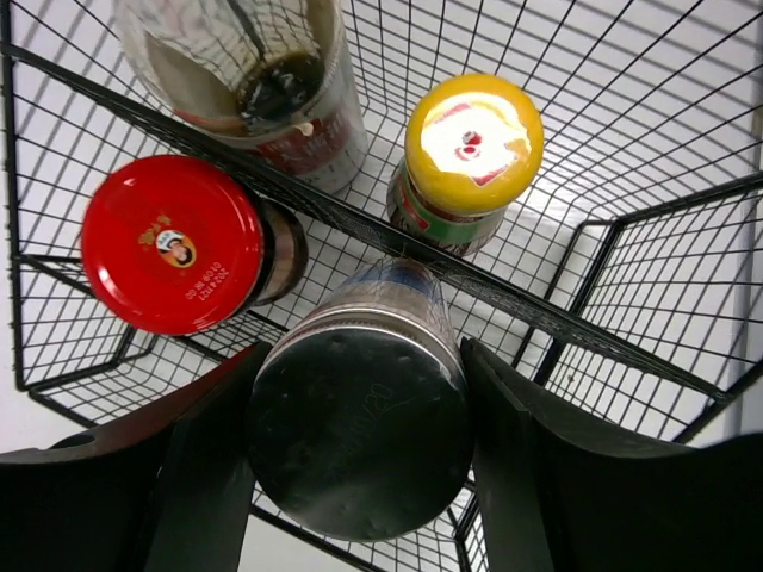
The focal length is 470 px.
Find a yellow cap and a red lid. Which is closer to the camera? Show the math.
Yellow cap: at (475, 130), depth ≈ 10.5 cm
Red lid: at (173, 249), depth ≈ 16.6 cm
Comparison: 10.5 < 16.6
Closer: yellow cap
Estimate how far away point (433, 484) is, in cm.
10.6
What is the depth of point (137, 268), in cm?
16.7
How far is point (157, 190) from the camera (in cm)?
16.5
